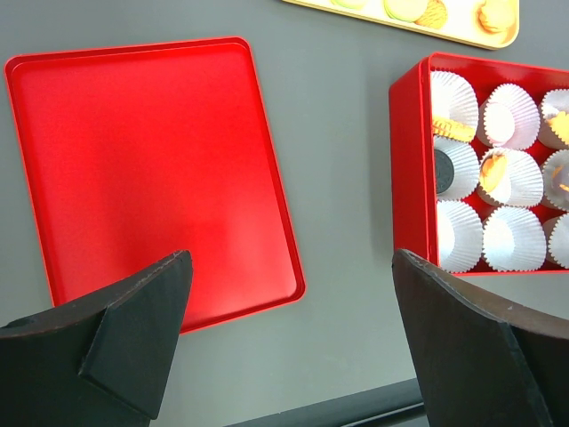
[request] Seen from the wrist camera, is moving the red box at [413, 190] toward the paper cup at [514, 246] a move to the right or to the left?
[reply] right
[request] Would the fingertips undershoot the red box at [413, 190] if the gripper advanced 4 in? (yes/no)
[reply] yes
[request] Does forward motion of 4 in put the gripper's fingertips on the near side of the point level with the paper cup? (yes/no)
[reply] yes
